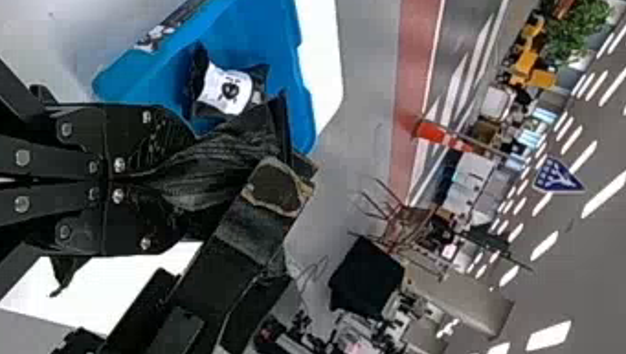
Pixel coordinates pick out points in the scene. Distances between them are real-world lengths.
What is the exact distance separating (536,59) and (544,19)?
2.791ft

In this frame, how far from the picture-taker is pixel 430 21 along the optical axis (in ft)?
12.093

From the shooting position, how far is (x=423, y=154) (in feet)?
19.797

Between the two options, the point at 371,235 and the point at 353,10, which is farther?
the point at 371,235

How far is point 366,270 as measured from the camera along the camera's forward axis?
4764 mm

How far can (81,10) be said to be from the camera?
329 millimetres

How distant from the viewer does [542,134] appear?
8567mm

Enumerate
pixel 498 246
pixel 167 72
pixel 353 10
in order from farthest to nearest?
pixel 498 246, pixel 353 10, pixel 167 72

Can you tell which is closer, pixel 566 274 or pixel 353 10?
pixel 353 10

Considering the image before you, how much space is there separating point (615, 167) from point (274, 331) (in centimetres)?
529.4

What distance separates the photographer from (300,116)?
0.588m

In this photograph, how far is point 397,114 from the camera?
4.173 m

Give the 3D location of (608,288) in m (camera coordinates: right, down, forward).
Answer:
(2.978, 1.131, 3.904)

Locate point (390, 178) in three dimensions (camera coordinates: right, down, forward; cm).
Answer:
(98.7, 2.4, 507.9)

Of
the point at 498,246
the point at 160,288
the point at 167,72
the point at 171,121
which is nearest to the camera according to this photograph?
the point at 171,121

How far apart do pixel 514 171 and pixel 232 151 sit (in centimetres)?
931.8

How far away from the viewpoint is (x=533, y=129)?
862.2cm

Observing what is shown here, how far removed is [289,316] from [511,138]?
7590 mm

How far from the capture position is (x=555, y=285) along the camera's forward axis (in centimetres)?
516.4

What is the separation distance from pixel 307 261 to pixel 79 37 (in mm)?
3666

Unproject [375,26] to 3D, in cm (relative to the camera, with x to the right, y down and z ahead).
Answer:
(43.6, -105.3, 277.0)

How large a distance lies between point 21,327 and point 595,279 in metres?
5.045

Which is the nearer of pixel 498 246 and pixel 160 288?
pixel 160 288
